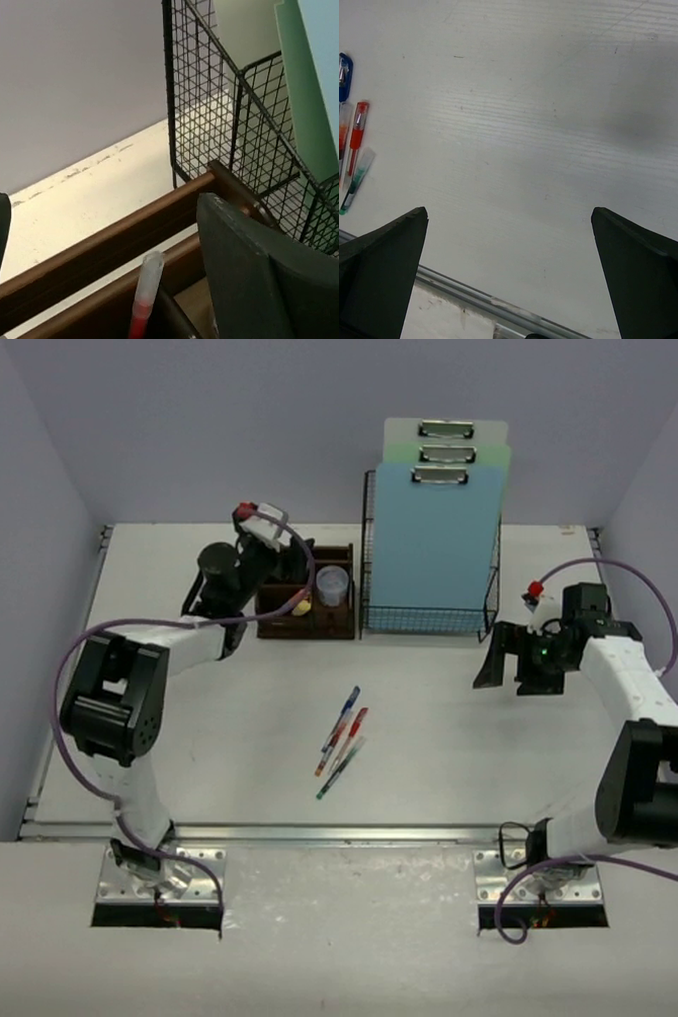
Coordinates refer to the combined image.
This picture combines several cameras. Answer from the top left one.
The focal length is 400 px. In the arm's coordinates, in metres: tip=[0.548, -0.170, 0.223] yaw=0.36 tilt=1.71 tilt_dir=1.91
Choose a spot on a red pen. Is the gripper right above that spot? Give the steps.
Red pen: pixel (141, 316)
Where the gripper would land: (132, 325)
Gap right in the image ~ 0.006 m
Gap up in the image ~ 0.000 m
Image right, in the arm's axes = (cos(yaw), sin(yaw)) = (cos(0.36), sin(0.36)) = (0.936, 0.352)
Image up, in the arm's axes = (-sin(yaw), cos(yaw)) = (-0.352, 0.936)
Move = gap right * image right + gap up * image up = 0.006 * (0.936, 0.352) + 0.000 * (-0.352, 0.936) = (0.006, 0.002) m
Target = tip + move = (0.548, -0.170) + (0.006, 0.002) = (0.554, -0.168) m
Length of the move = sqrt(0.006**2 + 0.002**2) = 0.006 m
Lined up (within 0.02 m)? 0.006 < 0.02, so yes
